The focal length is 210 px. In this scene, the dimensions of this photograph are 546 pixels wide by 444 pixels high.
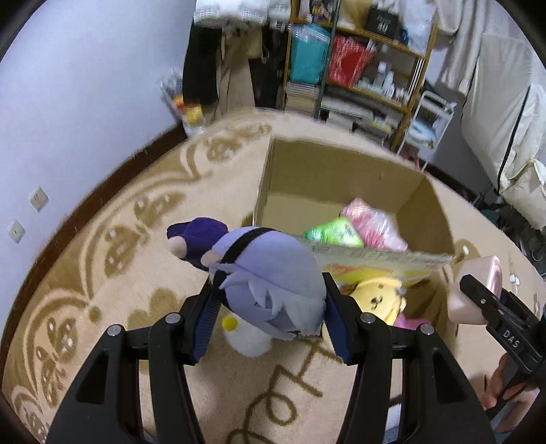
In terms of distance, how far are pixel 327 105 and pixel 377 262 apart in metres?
1.058

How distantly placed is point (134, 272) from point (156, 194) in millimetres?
159

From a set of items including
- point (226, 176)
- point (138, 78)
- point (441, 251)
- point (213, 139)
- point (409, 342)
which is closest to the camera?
point (409, 342)

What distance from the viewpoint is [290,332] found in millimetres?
87

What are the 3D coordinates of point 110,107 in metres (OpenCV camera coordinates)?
(-0.769, -0.558, 0.680)

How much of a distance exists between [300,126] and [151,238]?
0.440m

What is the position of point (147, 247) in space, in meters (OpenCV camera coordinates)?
(-0.177, 0.035, 0.268)

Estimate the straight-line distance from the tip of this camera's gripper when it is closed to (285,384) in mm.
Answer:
163

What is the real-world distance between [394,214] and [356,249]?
0.738ft

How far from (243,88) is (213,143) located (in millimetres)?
735

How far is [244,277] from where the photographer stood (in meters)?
0.084

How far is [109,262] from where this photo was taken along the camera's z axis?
256mm

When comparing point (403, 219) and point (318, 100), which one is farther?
point (318, 100)

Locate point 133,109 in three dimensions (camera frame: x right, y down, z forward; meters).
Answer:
(-0.709, -0.591, 0.802)

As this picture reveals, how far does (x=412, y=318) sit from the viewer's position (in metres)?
0.239

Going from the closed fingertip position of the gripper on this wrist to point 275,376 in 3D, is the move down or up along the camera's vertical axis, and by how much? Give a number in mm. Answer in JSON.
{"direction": "down", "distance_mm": 141}

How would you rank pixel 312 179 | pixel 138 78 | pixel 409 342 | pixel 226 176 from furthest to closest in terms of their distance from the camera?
pixel 138 78
pixel 226 176
pixel 312 179
pixel 409 342

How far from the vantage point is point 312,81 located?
0.876 meters

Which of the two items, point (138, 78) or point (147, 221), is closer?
point (147, 221)

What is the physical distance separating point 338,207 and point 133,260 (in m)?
0.329

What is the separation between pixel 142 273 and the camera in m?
0.246

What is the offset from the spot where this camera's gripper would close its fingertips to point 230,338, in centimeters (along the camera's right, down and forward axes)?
(-3.9, 8.2, 5.6)

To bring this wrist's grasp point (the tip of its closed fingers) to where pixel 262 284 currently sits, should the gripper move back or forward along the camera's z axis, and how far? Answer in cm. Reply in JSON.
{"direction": "back", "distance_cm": 4.7}

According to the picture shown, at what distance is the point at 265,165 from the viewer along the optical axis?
218 millimetres

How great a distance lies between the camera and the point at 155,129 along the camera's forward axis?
102.0 centimetres

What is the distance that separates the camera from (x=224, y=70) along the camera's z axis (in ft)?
2.803

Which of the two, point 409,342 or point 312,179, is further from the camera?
point 312,179
